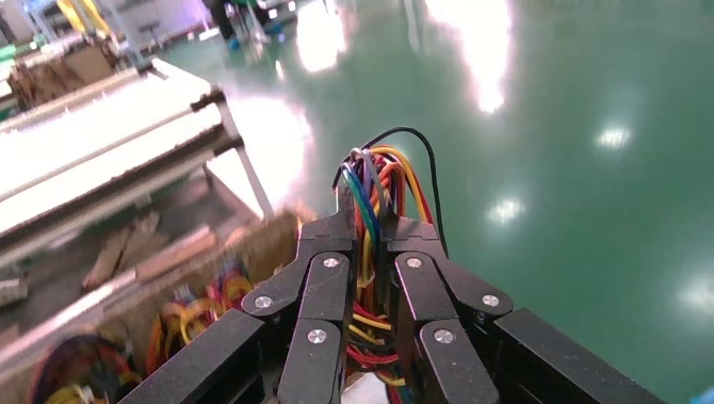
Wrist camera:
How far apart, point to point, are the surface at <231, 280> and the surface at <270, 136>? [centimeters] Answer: 270 centimeters
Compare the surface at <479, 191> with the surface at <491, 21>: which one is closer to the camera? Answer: The surface at <479, 191>
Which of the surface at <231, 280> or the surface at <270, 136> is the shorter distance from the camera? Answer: The surface at <231, 280>
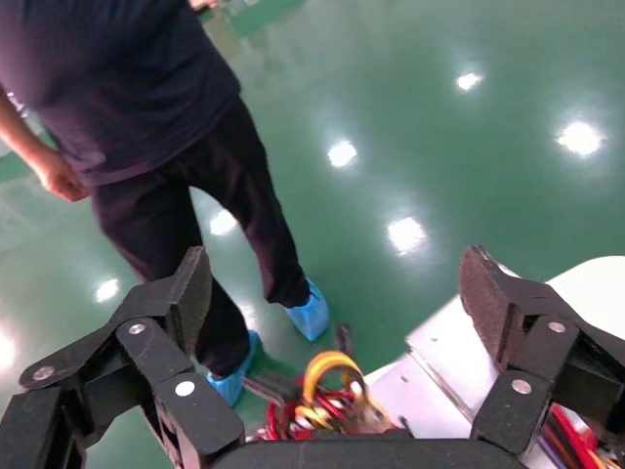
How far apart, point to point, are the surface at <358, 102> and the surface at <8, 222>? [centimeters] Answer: 271 centimeters
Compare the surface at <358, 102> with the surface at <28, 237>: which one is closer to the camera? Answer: The surface at <358, 102>
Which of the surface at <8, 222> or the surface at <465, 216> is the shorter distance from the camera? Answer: The surface at <465, 216>
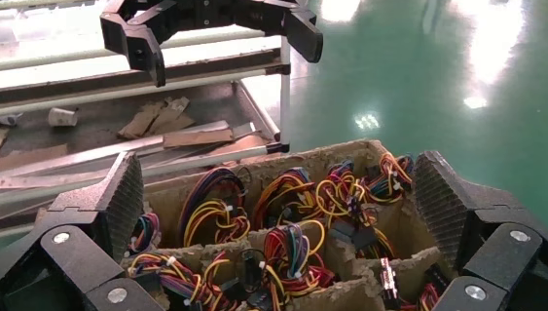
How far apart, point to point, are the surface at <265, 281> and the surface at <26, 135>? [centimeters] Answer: 144 centimeters
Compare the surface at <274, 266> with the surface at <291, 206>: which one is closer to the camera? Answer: The surface at <274, 266>
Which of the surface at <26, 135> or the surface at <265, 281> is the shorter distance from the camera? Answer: The surface at <265, 281>
